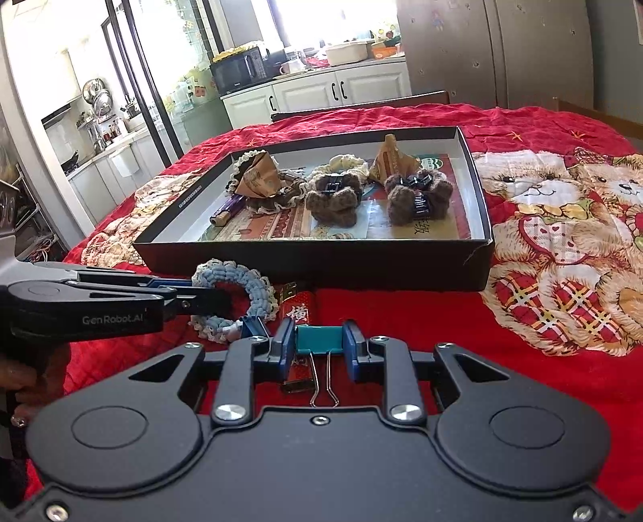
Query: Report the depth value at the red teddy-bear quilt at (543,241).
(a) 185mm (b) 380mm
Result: a
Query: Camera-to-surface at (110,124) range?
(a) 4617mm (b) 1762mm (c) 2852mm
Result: c
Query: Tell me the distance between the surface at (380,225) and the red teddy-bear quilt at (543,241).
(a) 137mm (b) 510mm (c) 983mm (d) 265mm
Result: a
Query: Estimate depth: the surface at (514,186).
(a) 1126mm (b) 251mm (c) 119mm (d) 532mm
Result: b
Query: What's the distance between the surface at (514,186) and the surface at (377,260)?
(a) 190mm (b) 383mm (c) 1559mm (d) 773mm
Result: a
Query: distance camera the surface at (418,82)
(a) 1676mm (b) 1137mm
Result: b
